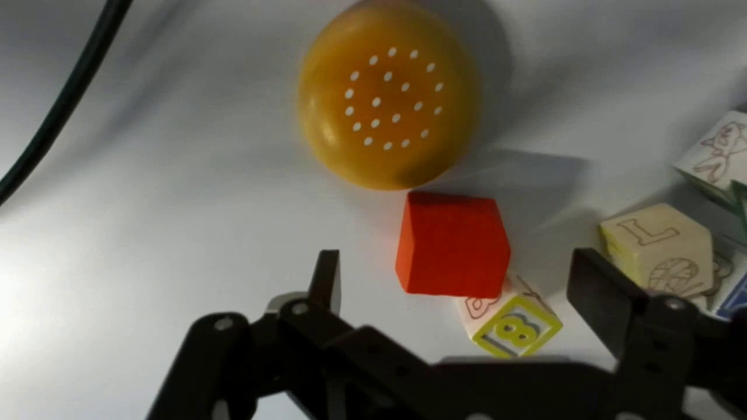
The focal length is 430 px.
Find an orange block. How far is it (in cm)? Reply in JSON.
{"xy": [457, 245], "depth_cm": 17.2}
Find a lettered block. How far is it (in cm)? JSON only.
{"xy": [513, 329], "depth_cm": 19.5}
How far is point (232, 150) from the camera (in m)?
0.180
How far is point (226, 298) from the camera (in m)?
0.213
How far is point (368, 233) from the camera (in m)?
0.201
